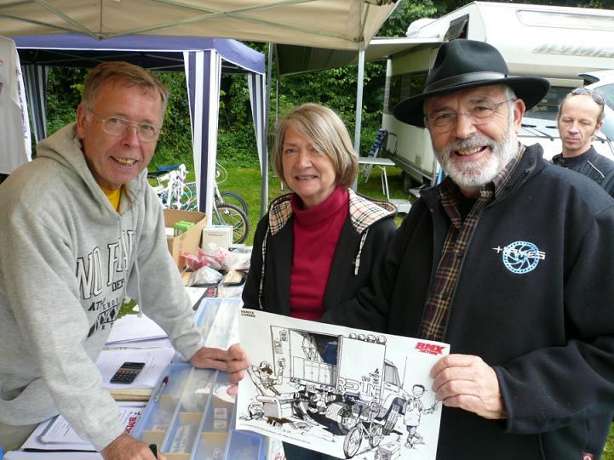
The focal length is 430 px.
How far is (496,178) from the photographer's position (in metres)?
1.35

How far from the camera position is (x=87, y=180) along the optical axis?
1494 millimetres

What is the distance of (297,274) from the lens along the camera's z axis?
1.88 metres

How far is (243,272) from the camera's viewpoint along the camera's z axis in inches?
139

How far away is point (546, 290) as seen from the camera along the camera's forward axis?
120 centimetres

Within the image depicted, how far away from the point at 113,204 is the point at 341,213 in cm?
96

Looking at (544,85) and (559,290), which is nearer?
(559,290)

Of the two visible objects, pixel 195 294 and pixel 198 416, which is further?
pixel 195 294

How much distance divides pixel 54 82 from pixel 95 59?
7.42m

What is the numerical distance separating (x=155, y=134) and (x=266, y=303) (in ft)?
2.86

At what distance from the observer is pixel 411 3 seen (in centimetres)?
1767

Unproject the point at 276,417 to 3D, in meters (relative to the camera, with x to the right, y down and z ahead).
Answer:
(-0.11, 0.66, 1.50)

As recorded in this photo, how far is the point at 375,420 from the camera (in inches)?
53.6

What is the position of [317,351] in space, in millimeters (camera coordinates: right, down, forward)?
(34, 401, 1410)

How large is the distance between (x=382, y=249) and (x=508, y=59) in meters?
7.50

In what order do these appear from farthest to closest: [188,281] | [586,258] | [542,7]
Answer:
[542,7]
[188,281]
[586,258]

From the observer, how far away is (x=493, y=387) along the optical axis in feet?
3.84

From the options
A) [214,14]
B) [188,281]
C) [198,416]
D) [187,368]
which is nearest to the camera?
[198,416]

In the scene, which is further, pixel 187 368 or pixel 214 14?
pixel 214 14

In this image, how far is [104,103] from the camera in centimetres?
160

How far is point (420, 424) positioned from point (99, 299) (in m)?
1.24

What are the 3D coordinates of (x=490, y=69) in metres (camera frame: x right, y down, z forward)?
(0.59, -0.52, 1.38)

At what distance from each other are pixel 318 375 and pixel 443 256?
0.57 meters
